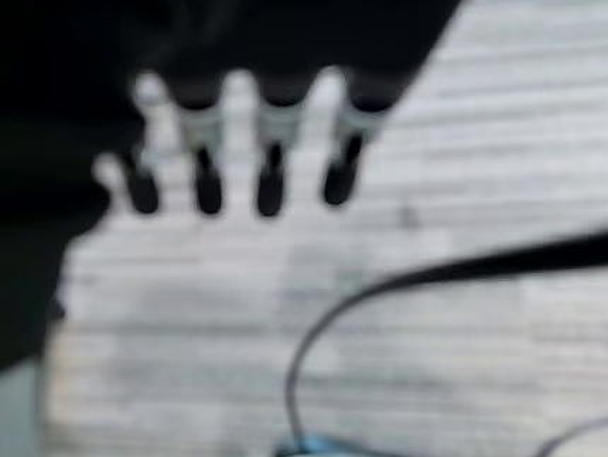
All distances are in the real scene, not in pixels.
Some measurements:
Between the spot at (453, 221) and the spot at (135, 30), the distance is 581 millimeters.
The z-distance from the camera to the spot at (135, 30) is 65 millimeters.
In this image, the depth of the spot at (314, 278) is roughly 581 millimeters.
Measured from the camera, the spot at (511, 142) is 655 millimeters away.
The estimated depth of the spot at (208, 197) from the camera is 164 millimeters.
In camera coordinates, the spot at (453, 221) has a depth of 605 millimeters.
